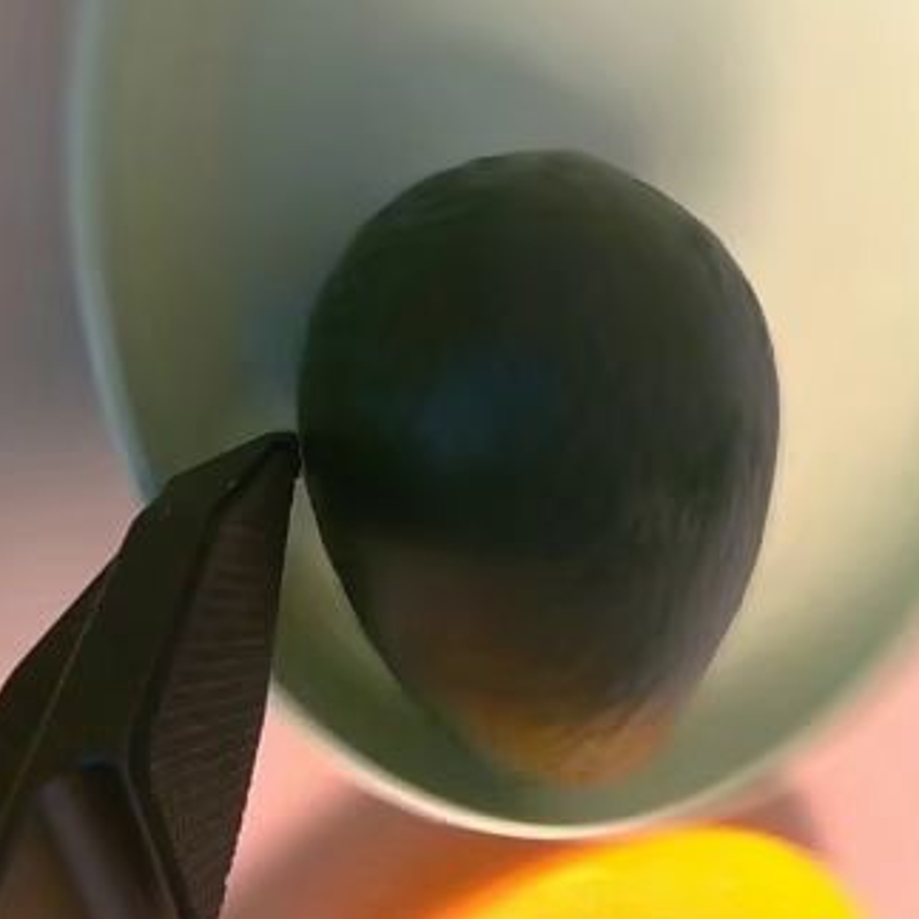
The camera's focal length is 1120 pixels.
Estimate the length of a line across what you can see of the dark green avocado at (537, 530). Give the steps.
Actual size ≈ 7.0 cm
Opposite edges: (537, 152), (537, 775)
Size in pixels = 775 − 152 = 623 px
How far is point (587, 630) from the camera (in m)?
0.114
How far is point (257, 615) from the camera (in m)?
0.111
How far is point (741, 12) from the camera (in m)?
0.170
